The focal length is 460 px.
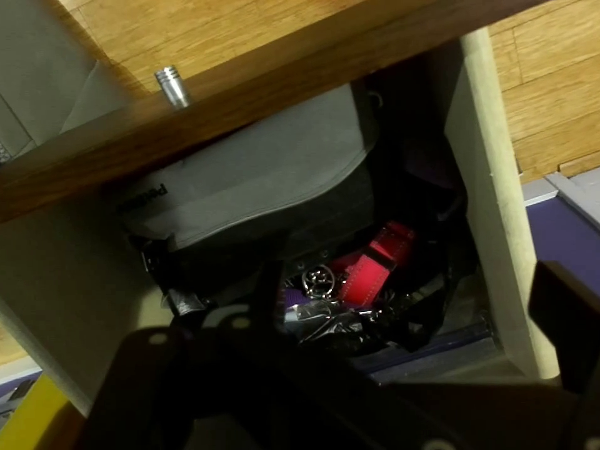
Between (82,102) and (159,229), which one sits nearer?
(159,229)

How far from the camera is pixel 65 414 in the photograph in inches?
23.00

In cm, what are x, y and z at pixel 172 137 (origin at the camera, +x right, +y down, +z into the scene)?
(-5.3, -3.7, 19.6)

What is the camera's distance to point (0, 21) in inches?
41.45

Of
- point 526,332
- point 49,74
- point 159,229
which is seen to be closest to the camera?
point 526,332

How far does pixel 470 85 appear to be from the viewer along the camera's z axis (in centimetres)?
20.3

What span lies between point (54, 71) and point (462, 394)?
1231 mm

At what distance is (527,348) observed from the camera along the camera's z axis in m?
0.284

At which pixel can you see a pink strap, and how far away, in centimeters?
(367, 279), 35.8 centimeters

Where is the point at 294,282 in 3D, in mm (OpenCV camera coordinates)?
(-4, 51, 405)

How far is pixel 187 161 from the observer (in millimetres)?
294

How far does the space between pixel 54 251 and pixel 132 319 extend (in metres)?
0.087

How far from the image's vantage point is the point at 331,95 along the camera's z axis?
275 millimetres

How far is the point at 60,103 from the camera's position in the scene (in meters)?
1.099

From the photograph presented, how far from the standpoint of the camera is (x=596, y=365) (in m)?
0.089

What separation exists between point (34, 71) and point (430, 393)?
1.234 meters

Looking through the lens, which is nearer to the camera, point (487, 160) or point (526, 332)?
point (487, 160)

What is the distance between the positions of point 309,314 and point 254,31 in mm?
883
